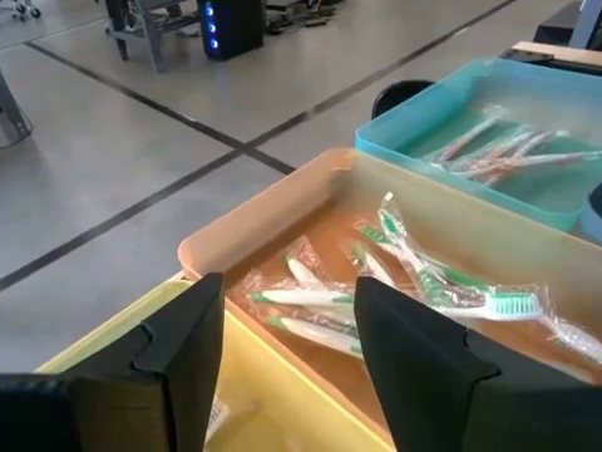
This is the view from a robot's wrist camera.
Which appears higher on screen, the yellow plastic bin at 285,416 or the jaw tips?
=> The jaw tips are higher in the photo.
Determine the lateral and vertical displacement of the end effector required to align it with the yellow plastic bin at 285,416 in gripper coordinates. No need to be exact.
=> To center the yellow plastic bin at 285,416 on the tool axis, the gripper moves 1 centimeter right and 13 centimeters down.
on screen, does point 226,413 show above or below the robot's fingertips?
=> Point 226,413 appears below the robot's fingertips in the picture.
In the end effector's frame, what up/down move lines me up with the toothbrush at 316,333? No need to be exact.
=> The up/down offset of the toothbrush at 316,333 from the tool axis, in the gripper's frame, is 10 centimeters down.
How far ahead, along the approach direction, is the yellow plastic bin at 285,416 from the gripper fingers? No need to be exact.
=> The approach-axis offset between the TCP and the yellow plastic bin at 285,416 is 9 centimeters.
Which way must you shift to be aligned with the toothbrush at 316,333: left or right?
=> Relative to the gripper, the toothbrush at 316,333 is on the right.
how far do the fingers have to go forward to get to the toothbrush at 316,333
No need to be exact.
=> The toothbrush at 316,333 lies ahead of the gripper tips, along the gripper axis, by 13 centimeters.
